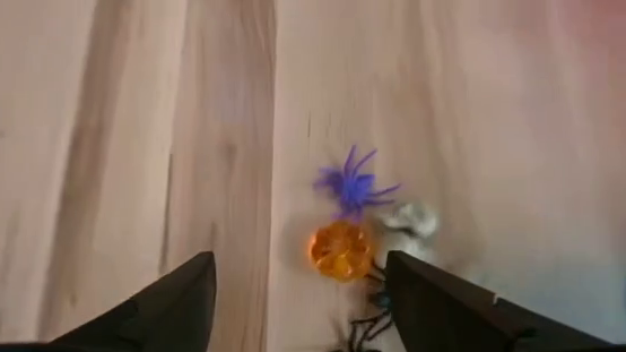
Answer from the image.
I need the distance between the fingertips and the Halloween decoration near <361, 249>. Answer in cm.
4.2
